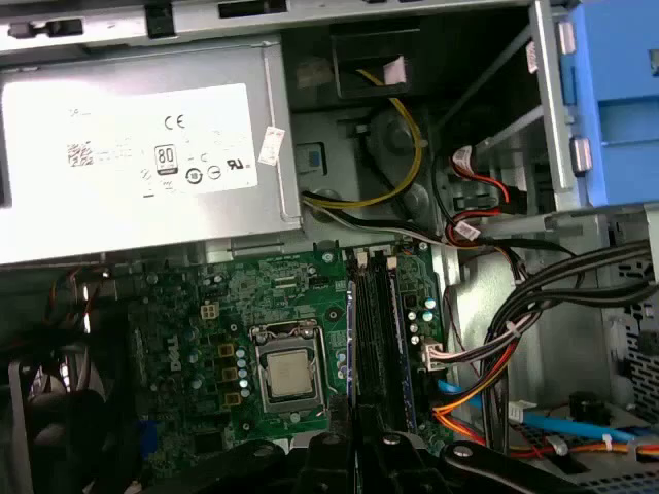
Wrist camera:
For a loop over y counting up from 0 in top-left-origin pixel coordinates, which is reached first, the metal power supply at (151,146) or the CPU socket at (289,347)?
=> the metal power supply
Pushing the metal power supply at (151,146) in a straight line until it touches the CPU socket at (289,347): which way does the metal power supply at (151,146) travel in the camera's view, right or left?
=> right
Assuming they are the same real size, which would fill less of this camera's frame, the metal power supply at (151,146) or the CPU socket at (289,347)?
=> the CPU socket
To pass between the metal power supply at (151,146) and the CPU socket at (289,347) without going around either, which side of the CPU socket at (289,347) should the fingers skim past, left or right?
=> left
